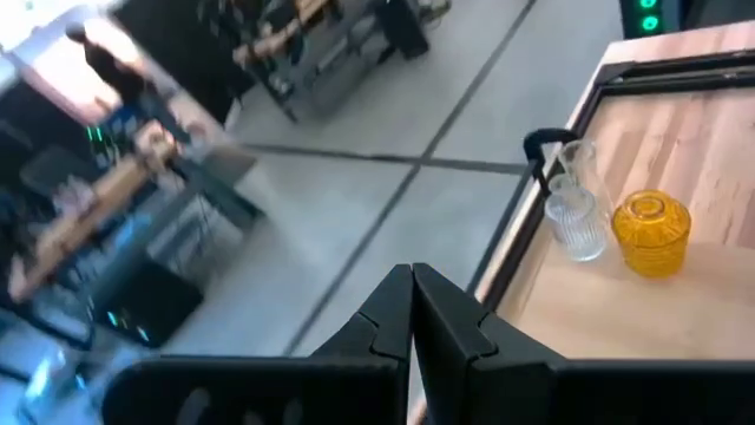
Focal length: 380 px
fingertip plane to the amber-yellow vase (centimeters): 28
the amber-yellow vase side-to-side offset (centimeters): 28 right
